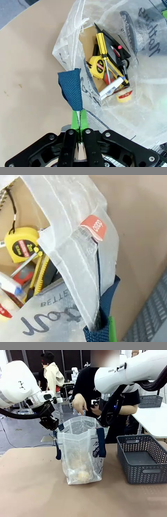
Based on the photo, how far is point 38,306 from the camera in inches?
6.53

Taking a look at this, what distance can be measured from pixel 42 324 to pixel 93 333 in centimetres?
6.5

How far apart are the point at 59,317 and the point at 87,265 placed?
0.201 ft

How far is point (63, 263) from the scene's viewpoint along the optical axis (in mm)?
98

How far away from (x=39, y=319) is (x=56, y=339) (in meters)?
0.026

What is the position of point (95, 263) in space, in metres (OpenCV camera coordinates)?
(0.007, 0.002, 0.116)

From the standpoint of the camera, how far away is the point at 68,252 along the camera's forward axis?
102 mm

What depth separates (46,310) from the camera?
160mm

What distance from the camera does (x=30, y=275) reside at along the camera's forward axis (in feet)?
0.853

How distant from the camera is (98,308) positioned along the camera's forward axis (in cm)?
11.0

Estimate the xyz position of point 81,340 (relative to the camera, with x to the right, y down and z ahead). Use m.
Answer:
(-0.001, 0.053, 0.129)

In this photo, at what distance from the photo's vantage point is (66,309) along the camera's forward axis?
0.508 ft

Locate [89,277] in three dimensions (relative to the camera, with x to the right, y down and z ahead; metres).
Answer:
(0.003, 0.010, 0.108)

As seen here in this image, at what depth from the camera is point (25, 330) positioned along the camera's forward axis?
14.7 cm

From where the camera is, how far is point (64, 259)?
9.8 centimetres

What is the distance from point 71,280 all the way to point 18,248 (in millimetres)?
162
